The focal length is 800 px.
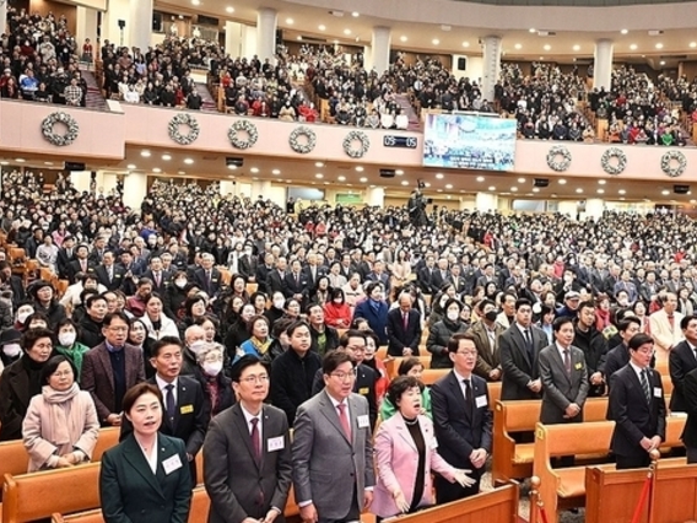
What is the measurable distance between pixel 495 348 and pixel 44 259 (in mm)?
7629

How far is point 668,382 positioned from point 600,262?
6.95m

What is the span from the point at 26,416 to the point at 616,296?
8.16 metres

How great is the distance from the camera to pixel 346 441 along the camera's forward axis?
3.77m

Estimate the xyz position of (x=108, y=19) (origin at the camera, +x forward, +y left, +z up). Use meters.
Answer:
(29.43, 8.77, 8.86)

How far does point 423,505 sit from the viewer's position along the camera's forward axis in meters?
4.07

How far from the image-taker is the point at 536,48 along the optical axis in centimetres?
3147

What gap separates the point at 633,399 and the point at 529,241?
14.5 metres

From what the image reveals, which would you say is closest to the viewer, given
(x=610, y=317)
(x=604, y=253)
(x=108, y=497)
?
(x=108, y=497)

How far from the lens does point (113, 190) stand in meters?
24.4

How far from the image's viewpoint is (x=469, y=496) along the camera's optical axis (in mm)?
4027

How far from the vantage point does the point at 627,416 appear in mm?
4750

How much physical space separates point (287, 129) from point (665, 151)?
36.7 feet

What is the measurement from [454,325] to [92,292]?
3214 millimetres

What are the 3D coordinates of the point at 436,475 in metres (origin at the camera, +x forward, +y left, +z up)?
(4.41, -0.49, -1.18)

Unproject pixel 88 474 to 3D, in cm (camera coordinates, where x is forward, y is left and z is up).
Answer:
(412, 133, -109)

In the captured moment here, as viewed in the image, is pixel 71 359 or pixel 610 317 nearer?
pixel 71 359

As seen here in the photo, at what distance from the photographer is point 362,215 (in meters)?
21.4

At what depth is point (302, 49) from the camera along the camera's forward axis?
33017 millimetres

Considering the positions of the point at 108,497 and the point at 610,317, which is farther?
the point at 610,317

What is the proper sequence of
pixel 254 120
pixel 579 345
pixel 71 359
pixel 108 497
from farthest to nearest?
pixel 254 120 > pixel 579 345 > pixel 71 359 > pixel 108 497

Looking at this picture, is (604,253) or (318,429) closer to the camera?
(318,429)

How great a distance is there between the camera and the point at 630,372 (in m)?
4.80
